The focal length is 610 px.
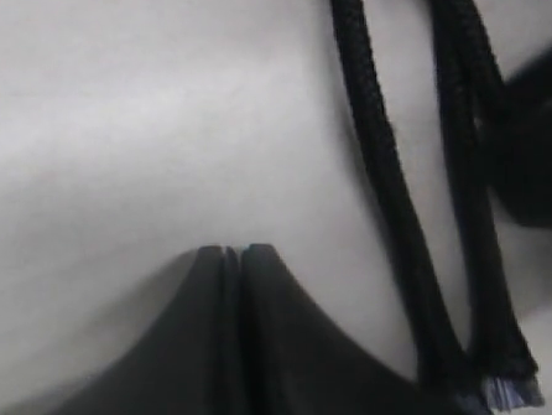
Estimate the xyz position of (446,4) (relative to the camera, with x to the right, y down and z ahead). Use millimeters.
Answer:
(37, -44, 132)

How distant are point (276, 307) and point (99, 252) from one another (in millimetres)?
42

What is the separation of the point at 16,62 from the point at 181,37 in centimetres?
3.2

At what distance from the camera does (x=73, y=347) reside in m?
0.12

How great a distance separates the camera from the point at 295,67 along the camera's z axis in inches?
5.02

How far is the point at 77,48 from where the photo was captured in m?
0.12

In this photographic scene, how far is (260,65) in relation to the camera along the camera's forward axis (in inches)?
4.94

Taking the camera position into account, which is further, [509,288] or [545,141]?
[509,288]

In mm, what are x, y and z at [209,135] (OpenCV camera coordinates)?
(-13, -15, 123)

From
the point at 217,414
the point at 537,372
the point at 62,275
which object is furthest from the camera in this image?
the point at 537,372

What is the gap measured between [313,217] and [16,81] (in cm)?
6.5

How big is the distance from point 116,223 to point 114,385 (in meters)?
0.05

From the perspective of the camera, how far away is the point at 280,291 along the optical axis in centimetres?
9.8

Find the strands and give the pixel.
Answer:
(375, 124)

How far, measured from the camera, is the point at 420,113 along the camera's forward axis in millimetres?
135

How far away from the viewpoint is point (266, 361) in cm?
8.0

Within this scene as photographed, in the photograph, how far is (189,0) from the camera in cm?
12.2

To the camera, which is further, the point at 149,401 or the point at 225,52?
the point at 225,52
